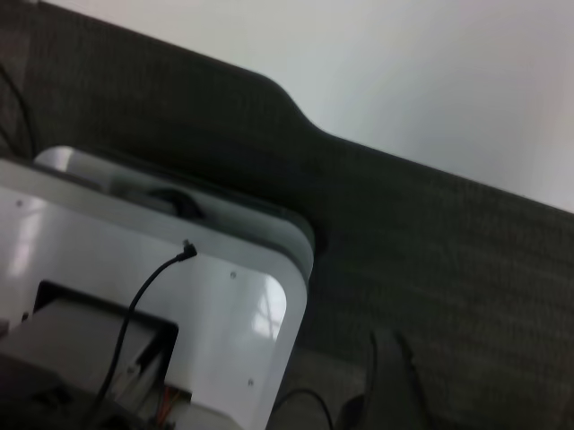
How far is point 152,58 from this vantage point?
111.7 centimetres

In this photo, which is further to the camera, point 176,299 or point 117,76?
point 117,76

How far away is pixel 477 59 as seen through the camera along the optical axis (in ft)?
1.250

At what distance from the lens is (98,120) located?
3.794 ft

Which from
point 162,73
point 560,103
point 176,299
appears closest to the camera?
point 560,103

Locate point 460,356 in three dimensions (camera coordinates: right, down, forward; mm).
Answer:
(393, 302, 1212)

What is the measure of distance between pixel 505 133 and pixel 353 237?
777 mm

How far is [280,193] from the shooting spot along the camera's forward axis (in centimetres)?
115.3

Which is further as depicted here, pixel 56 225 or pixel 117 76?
pixel 117 76

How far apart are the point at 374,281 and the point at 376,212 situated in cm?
15.5

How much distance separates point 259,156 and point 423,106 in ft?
2.497

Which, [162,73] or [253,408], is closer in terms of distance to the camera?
[253,408]

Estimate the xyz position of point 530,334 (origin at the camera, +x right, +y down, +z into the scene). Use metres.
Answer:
(0.532, 0.247, 1.181)

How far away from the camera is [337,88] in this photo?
0.397 meters

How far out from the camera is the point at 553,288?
3.765 feet

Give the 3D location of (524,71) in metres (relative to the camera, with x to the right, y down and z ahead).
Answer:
(0.167, -0.102, 0.379)

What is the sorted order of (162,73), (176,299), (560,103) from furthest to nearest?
(162,73), (176,299), (560,103)

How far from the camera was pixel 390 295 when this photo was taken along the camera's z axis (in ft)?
3.901

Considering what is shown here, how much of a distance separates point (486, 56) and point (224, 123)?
798 mm

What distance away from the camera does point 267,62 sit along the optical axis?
15.64 inches

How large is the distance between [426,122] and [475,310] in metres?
0.883

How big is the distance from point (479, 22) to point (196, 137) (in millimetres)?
829

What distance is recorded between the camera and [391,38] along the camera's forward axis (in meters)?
0.384
